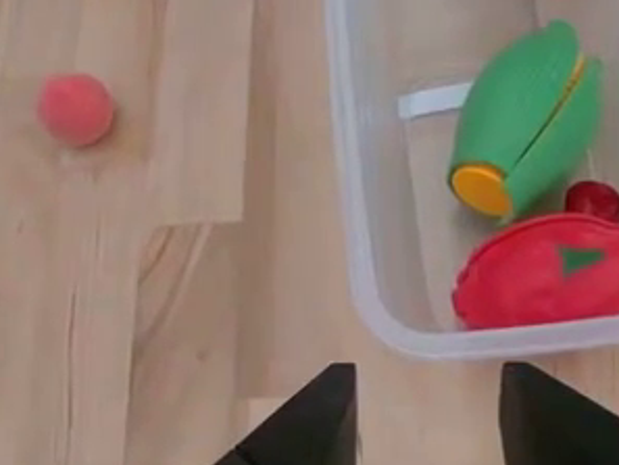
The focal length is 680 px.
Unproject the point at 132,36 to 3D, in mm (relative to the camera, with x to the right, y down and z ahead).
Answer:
(-87, -98, 356)

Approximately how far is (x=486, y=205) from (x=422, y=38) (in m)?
0.10

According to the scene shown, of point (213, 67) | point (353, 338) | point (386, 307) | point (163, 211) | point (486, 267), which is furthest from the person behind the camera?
point (213, 67)

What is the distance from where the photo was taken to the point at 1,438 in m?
0.29

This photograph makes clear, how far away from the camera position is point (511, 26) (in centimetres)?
31.1

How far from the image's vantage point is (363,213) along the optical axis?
203mm

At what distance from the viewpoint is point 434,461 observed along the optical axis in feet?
0.83

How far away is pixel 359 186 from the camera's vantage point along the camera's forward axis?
0.21m

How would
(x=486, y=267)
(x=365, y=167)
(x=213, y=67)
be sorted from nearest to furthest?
(x=365, y=167) → (x=486, y=267) → (x=213, y=67)

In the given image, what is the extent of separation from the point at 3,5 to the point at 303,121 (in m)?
0.18

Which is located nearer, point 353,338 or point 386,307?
point 386,307

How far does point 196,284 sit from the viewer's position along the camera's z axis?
0.30 metres

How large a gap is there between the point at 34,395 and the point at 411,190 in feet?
0.60

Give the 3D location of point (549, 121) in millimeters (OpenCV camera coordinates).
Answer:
(89, -41, 245)

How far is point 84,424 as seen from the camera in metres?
0.29

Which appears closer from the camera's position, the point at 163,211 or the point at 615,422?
the point at 615,422

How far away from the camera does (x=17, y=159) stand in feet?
1.12

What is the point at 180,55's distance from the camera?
1.135ft

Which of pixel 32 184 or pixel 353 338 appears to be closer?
pixel 353 338

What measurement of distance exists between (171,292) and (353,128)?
0.13m

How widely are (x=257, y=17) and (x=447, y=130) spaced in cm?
11.4

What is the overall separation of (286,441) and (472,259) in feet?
0.59

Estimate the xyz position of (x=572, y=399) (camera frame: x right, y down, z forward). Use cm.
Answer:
(3.5, 2.2, 8.7)
